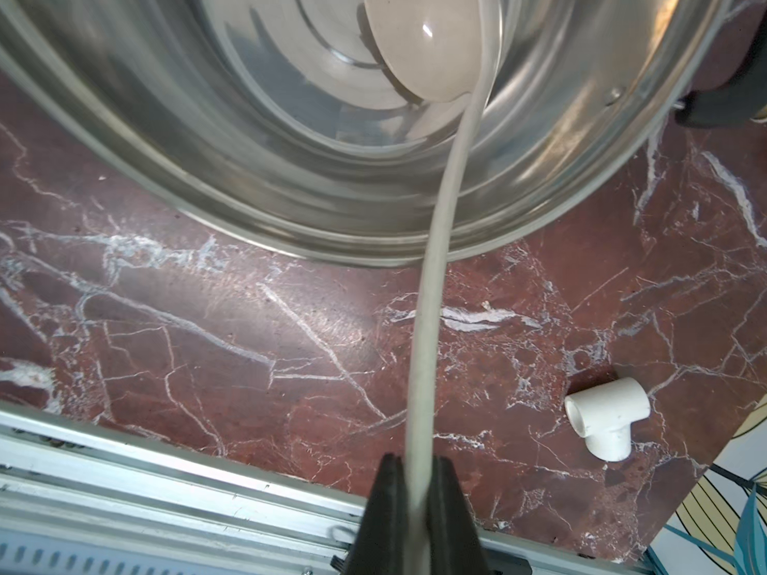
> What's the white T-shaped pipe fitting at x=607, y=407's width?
6.5 centimetres
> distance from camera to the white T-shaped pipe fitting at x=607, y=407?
30.2 centimetres
